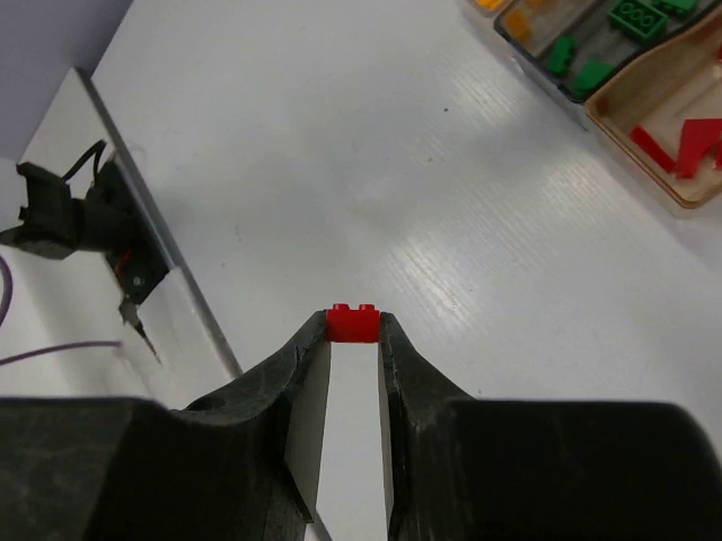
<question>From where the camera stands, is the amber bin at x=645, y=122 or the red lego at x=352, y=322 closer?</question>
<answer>the red lego</answer>
